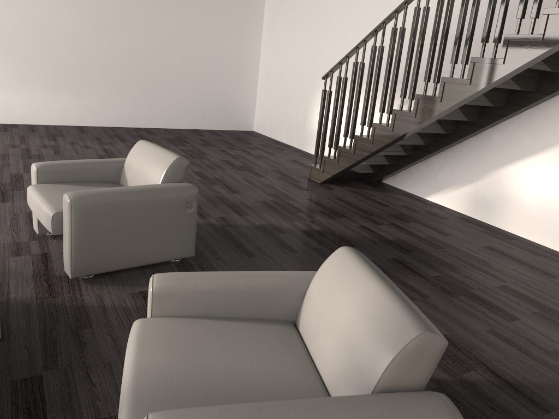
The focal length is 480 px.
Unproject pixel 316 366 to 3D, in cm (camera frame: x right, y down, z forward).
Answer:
(13, 61, 168)

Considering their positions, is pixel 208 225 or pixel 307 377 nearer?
pixel 307 377

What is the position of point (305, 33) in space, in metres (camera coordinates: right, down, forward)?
(0.44, -2.60, 7.98)

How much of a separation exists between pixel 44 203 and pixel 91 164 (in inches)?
25.3

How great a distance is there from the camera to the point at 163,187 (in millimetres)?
3096

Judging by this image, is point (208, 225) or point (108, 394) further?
point (208, 225)

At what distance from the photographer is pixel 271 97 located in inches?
359

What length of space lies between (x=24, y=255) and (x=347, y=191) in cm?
360

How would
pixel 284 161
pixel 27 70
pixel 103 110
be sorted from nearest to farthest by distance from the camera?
1. pixel 284 161
2. pixel 27 70
3. pixel 103 110

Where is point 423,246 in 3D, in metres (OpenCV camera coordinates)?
(1.23, 0.48, 4.13)

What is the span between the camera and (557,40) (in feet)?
10.9

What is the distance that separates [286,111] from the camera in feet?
28.4

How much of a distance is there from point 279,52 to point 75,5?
3454mm

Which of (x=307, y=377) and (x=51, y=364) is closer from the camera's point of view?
(x=307, y=377)

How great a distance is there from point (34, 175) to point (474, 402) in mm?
3006

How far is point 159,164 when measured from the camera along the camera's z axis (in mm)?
3287

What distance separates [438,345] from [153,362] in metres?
0.88

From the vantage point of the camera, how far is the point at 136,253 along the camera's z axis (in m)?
3.06

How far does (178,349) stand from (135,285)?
4.59 ft

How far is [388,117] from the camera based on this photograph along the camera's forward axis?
16.0 feet

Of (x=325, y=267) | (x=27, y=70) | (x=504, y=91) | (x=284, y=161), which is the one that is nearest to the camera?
(x=325, y=267)

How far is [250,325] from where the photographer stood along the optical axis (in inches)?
73.2

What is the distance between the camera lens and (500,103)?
462 centimetres
